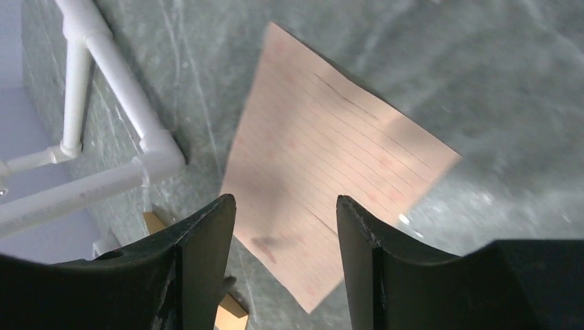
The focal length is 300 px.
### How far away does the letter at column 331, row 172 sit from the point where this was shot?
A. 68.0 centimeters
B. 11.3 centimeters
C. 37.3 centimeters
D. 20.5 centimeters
D.

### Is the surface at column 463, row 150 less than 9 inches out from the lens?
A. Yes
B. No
A.

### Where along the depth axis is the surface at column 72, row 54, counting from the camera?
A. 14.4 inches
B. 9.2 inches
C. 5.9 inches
A.

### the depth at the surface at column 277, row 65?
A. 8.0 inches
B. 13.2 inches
A.

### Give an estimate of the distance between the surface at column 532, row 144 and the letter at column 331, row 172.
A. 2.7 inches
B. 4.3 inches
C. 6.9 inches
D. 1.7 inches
B.

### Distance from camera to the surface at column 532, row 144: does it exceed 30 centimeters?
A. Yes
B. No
B.

